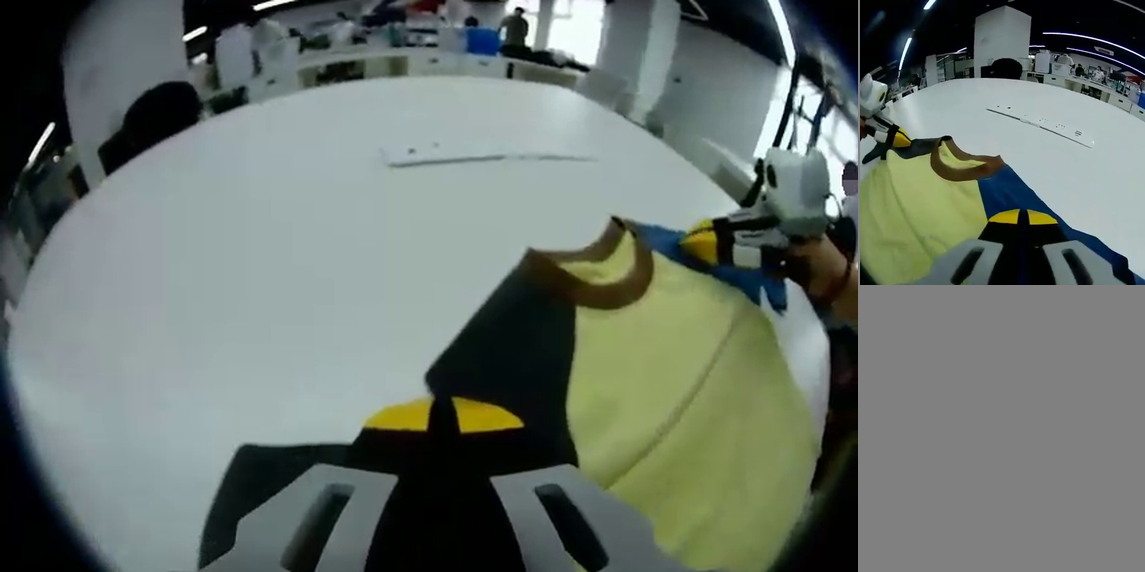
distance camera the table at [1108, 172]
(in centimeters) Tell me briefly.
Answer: Somewhere near 14.4 centimetres.
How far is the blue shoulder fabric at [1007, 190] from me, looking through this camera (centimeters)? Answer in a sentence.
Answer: It's roughly 13.3 centimetres from the lens.
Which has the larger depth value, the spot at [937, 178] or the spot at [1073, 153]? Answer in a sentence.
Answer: It's the spot at [1073, 153].
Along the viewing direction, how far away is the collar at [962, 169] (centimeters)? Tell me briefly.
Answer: 16.3 centimetres from the camera.
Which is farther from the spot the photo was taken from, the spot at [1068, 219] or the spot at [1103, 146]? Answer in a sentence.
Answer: The farther one is the spot at [1103, 146].
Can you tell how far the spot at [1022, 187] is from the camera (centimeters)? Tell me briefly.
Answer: 13.7 centimetres.
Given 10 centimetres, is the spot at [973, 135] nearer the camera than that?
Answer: No.
